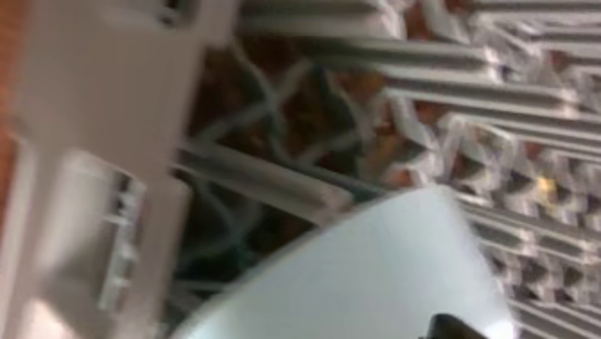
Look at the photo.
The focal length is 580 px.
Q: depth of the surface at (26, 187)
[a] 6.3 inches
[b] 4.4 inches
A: [a]
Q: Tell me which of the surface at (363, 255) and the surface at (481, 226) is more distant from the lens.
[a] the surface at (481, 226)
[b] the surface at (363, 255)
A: [a]
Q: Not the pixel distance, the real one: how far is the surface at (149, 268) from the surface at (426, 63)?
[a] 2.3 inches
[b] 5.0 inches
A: [b]
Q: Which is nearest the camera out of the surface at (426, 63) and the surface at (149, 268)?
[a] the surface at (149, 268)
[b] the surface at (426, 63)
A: [a]
